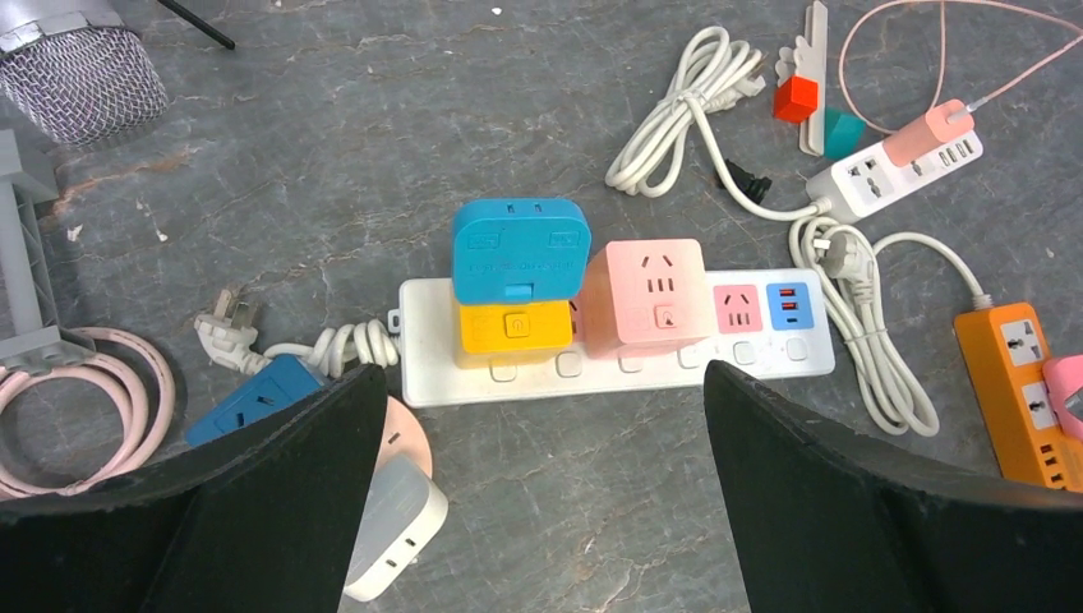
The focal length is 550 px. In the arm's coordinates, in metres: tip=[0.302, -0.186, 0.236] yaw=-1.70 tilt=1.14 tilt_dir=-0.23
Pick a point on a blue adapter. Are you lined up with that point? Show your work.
Blue adapter: at (520, 249)
Where the gripper would land if it went straight down: (474, 420)
Gap right in the image: about 0.009 m
Gap up in the image: about 0.072 m
Image right, in the arm's axes = (cos(yaw), sin(yaw)) = (cos(-1.70), sin(-1.70)) = (-0.129, -0.992)
Image up, in the arm's axes = (-sin(yaw), cos(yaw)) = (0.992, -0.129)
Move = gap right * image right + gap up * image up = 0.009 * (-0.129, -0.992) + 0.072 * (0.992, -0.129) = (0.070, -0.018) m
Goal = tip + move = (0.302, -0.186) + (0.070, -0.018) = (0.372, -0.204) m
Length of the move = sqrt(0.070^2 + (-0.018)^2) = 0.072 m
Lined up (within 0.02 m)? 0.072 >= 0.02, so no
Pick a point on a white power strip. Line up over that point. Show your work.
White power strip: at (428, 364)
Where the gripper would land if it went straight down: (474, 420)
Gap right in the image: about -0.031 m
Gap up in the image: about 0.031 m
Image right, in the arm's axes = (cos(yaw), sin(yaw)) = (cos(-1.70), sin(-1.70)) = (-0.129, -0.992)
Image up, in the arm's axes = (-sin(yaw), cos(yaw)) = (0.992, -0.129)
Move = gap right * image right + gap up * image up = -0.031 * (-0.129, -0.992) + 0.031 * (0.992, -0.129) = (0.035, 0.027) m
Goal = tip + move = (0.302, -0.186) + (0.035, 0.027) = (0.337, -0.159) m
Length of the move = sqrt(0.035^2 + 0.027^2) = 0.044 m
Lined up before moving (within 0.02 m)? 0.044 >= 0.02, so no
